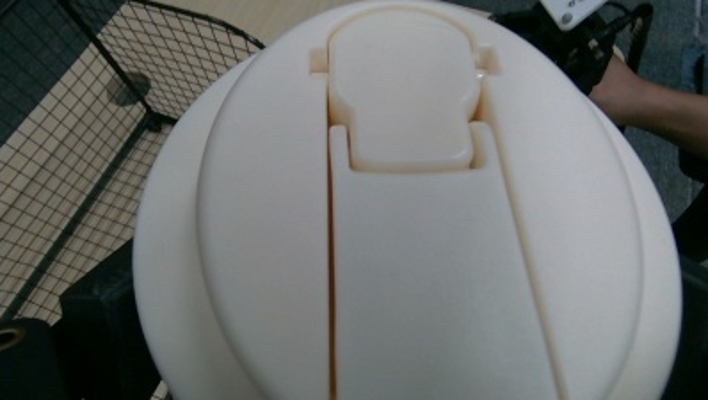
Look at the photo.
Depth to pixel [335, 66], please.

about 0.072 m

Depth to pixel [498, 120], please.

about 0.067 m

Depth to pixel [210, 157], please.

about 0.065 m

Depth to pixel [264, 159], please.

about 0.064 m

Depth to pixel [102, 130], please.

about 0.411 m

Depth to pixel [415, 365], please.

about 0.051 m

